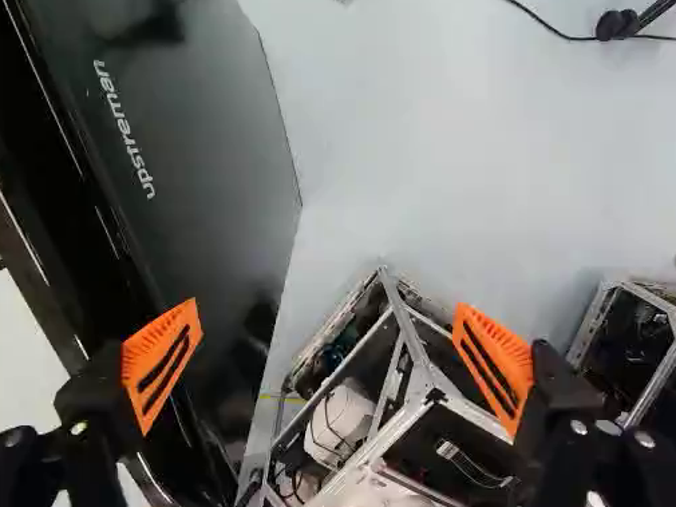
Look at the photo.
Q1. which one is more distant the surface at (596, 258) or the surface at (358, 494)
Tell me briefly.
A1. My answer is the surface at (596, 258).

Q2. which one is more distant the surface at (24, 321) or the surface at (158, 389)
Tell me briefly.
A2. My answer is the surface at (24, 321).

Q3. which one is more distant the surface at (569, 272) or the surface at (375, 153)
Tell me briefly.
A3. My answer is the surface at (569, 272).

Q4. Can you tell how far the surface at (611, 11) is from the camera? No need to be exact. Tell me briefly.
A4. 769 millimeters, roughly.

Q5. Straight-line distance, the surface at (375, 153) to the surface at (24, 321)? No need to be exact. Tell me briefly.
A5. The distance is about 1244 millimeters.

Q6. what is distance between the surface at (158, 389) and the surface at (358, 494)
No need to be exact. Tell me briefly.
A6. ~537 millimeters

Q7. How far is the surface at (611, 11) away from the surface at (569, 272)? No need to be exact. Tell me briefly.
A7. Close to 723 millimeters.

